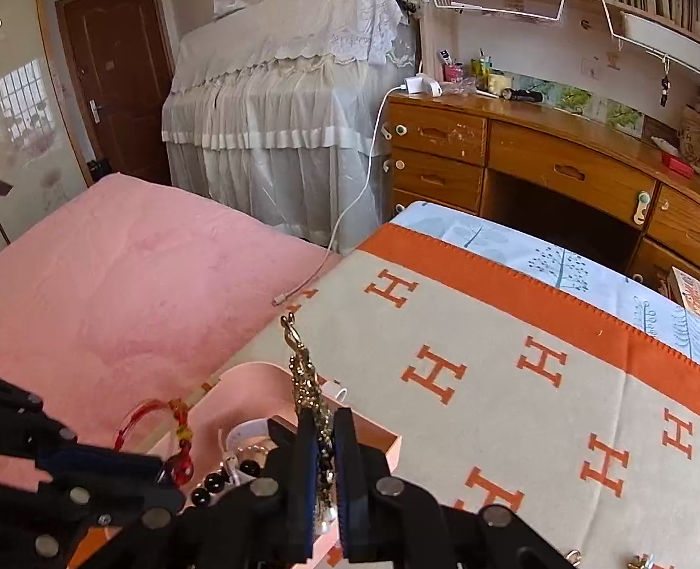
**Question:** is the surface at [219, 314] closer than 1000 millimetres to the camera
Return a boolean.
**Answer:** true

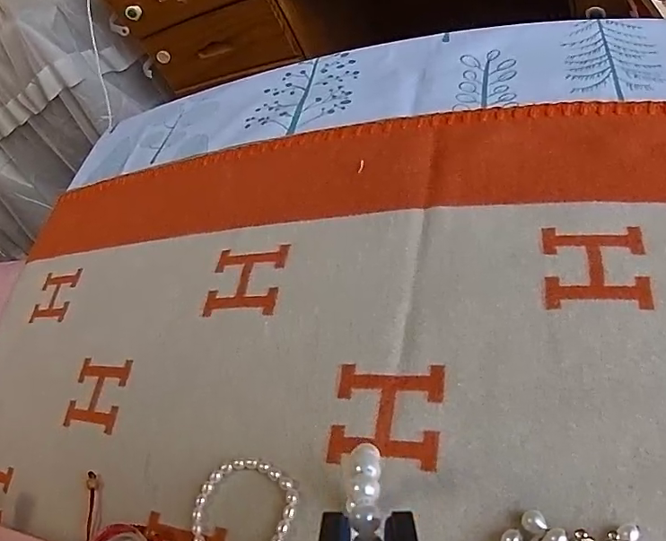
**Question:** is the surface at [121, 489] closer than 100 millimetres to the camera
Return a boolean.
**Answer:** false

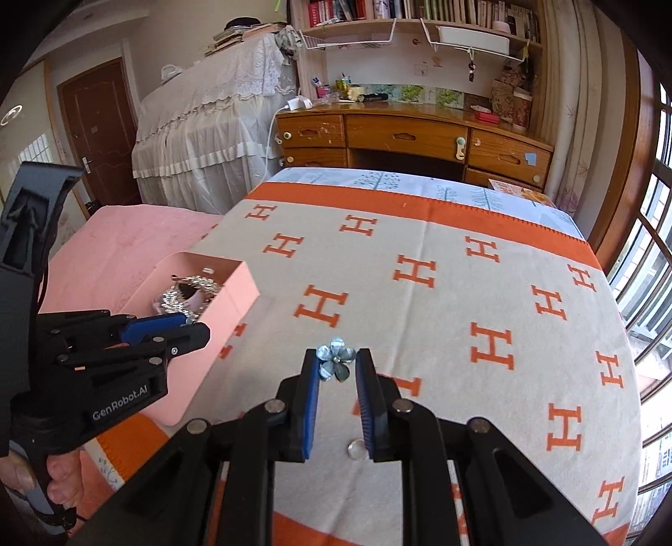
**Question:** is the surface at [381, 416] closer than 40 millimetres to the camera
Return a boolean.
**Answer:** false

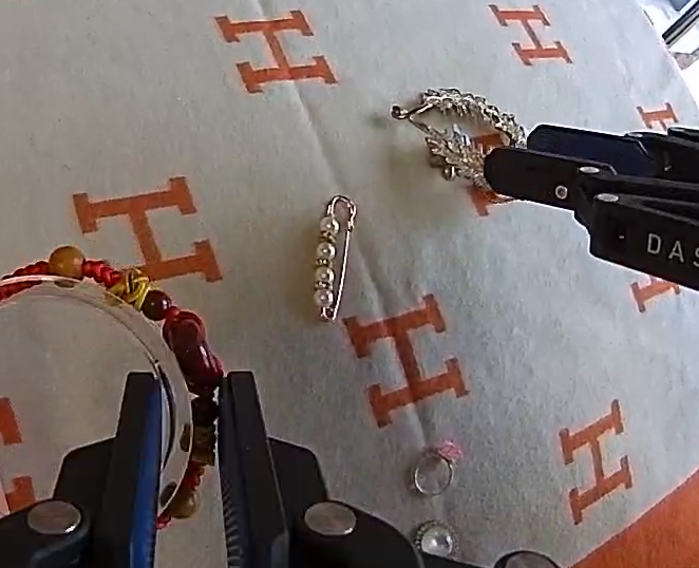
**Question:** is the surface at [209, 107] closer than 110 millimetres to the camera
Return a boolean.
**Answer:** false

